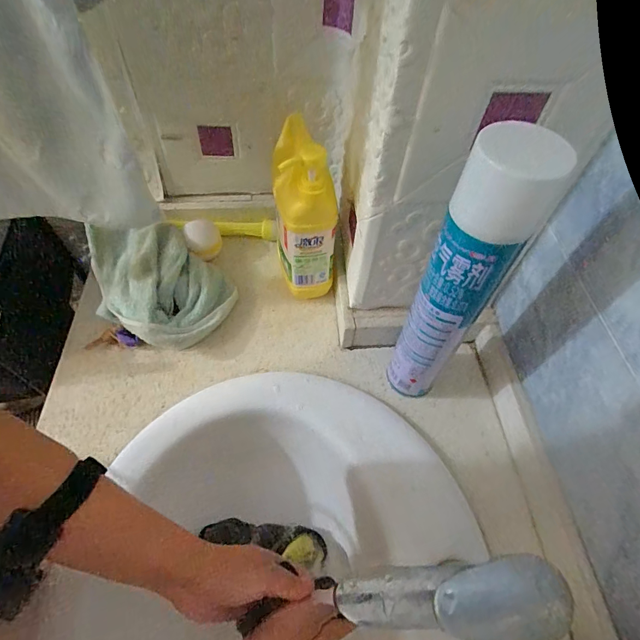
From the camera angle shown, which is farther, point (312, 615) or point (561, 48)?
point (312, 615)

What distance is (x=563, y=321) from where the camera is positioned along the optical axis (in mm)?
402

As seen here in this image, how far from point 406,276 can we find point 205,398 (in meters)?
0.295

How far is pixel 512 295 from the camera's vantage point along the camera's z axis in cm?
49.4

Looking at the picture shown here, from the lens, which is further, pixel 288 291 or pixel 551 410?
pixel 288 291

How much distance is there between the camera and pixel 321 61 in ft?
1.525

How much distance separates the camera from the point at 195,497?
1.626ft

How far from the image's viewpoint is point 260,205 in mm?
643

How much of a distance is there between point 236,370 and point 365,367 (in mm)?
177

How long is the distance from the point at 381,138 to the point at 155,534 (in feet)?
1.258

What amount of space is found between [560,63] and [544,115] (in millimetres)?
38

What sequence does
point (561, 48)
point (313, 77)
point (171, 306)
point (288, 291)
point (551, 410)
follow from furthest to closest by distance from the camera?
point (288, 291) → point (171, 306) → point (313, 77) → point (551, 410) → point (561, 48)

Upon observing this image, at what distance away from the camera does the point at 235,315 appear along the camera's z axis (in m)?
0.566

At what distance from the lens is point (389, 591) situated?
0.291 m

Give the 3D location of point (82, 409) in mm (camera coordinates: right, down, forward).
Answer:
(-302, 113, 492)

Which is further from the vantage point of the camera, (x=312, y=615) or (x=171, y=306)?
(x=171, y=306)

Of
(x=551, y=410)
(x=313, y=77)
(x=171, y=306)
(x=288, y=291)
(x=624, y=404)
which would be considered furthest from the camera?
(x=288, y=291)

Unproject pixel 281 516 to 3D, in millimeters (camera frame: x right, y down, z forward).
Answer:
(-52, 265, 522)

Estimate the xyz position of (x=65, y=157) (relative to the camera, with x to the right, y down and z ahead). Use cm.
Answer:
(-26.1, -16.6, 39.5)

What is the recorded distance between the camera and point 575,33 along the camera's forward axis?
266 mm

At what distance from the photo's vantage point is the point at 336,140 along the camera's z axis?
1.851ft

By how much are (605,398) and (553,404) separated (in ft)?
0.246

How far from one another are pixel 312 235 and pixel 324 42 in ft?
0.723
